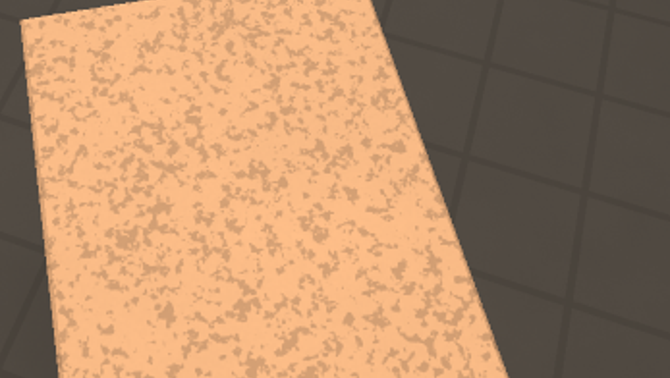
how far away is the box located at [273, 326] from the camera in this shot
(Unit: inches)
4.4in
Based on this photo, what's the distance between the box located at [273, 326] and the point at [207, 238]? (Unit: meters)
0.017m
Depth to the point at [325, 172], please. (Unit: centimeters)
12.3cm
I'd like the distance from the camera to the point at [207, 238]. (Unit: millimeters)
115mm
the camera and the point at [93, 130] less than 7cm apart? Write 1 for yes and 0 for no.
0
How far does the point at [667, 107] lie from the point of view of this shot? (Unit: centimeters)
24.6cm
